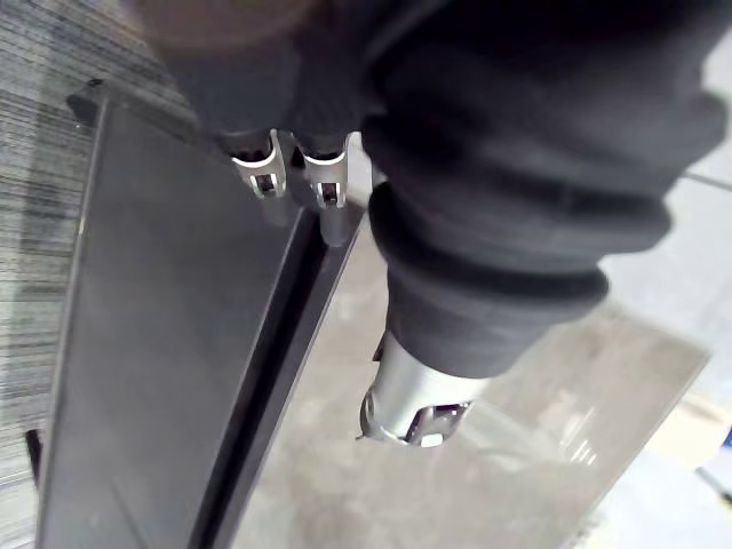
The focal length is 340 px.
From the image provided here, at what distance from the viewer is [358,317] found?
0.641 ft

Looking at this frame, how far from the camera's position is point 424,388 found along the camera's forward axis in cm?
11.8

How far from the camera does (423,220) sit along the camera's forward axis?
0.076m

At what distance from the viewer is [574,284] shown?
83 mm

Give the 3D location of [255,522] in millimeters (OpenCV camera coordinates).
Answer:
(-92, 178, 267)

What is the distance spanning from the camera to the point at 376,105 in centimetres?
6.7

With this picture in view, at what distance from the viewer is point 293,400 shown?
19.9cm

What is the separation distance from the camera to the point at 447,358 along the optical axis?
0.104 metres

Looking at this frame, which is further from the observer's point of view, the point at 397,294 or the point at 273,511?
the point at 273,511

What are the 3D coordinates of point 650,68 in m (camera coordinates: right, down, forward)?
(0.034, -0.028, 0.044)

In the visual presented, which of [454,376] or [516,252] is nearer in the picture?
[516,252]

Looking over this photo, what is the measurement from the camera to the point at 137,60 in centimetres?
55.7

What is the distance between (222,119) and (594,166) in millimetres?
69

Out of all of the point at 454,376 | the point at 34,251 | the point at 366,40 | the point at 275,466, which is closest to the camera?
the point at 366,40

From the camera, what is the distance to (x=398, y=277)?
3.57 inches

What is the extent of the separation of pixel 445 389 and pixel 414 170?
7.7cm

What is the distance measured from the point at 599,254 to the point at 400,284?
4.5cm

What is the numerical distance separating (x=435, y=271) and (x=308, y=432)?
205mm

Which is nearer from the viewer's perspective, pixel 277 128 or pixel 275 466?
pixel 277 128

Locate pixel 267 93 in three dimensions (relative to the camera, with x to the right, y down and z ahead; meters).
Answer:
(-0.020, -0.036, 0.065)

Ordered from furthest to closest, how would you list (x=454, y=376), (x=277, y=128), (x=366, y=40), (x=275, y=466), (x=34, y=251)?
1. (x=34, y=251)
2. (x=275, y=466)
3. (x=454, y=376)
4. (x=277, y=128)
5. (x=366, y=40)

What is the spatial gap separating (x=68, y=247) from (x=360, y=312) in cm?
69.1
